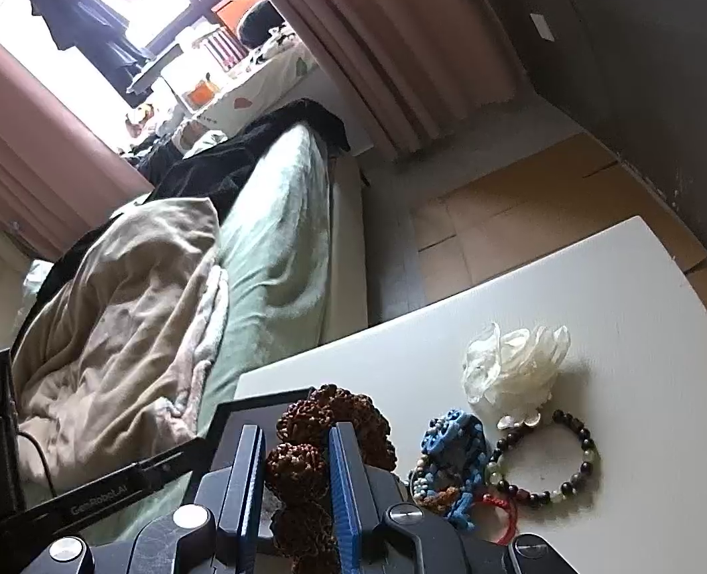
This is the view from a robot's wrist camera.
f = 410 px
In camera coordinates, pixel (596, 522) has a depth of 17.1 cm.
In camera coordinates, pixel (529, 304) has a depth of 30.4 cm.
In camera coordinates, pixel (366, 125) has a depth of 152.5 cm.
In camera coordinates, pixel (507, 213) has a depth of 109.9 cm.
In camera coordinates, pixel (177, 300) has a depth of 62.6 cm.
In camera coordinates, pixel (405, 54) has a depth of 135.1 cm.
